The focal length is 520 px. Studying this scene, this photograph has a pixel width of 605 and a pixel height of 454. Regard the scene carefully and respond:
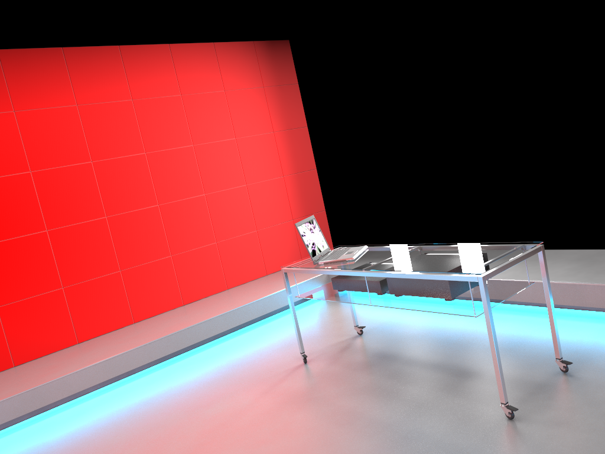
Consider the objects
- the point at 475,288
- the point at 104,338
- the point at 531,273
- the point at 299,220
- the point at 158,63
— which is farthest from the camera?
the point at 299,220

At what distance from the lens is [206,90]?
5326mm

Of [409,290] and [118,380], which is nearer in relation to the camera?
[409,290]

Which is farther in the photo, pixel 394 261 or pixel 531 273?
pixel 531 273

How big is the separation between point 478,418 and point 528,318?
1.30 metres

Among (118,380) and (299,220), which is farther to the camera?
(299,220)

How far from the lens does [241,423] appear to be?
2.91 meters

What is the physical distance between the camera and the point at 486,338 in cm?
334

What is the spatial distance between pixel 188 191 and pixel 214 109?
3.00 feet

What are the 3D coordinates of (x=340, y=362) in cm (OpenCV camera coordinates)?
(25, 90, 347)

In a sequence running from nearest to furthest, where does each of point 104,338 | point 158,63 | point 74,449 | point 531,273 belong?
point 74,449 < point 531,273 < point 104,338 < point 158,63

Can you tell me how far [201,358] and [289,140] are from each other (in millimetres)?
2765

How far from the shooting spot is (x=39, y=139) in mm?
4367

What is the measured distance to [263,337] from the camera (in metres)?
4.38

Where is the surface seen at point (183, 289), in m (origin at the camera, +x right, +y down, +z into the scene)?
(-1.16, 0.60, 5.09)

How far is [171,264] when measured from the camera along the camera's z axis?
5020 mm

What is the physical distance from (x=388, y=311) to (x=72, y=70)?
11.2ft

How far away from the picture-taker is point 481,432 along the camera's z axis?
233 cm

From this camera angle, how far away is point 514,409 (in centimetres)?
233

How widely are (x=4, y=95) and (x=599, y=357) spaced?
180 inches

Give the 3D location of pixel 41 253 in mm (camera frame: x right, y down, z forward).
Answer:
(-2164, 218, 4337)

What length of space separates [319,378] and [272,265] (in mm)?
2529

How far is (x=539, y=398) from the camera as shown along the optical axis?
8.19ft
